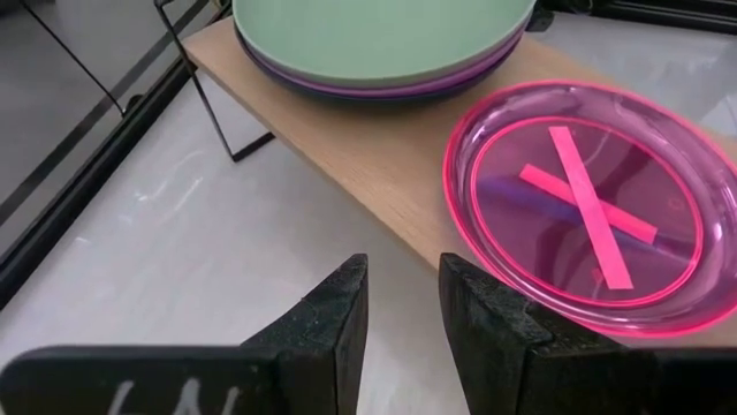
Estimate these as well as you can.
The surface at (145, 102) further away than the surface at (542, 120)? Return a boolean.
True

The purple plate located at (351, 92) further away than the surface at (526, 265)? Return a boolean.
True

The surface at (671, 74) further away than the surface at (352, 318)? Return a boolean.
True

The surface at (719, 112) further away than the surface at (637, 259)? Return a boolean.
True

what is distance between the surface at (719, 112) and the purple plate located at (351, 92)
Roughly 0.492 metres.

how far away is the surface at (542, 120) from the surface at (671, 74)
Roughly 0.390 metres.

